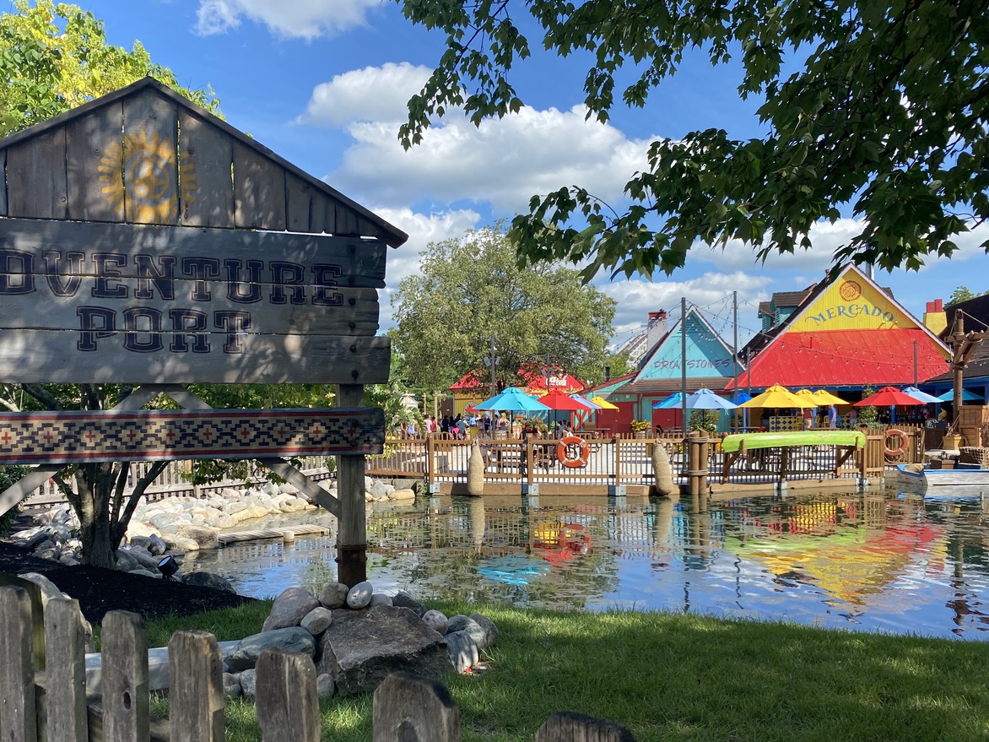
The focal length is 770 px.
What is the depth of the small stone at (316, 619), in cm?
557.0
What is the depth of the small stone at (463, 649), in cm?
548.0
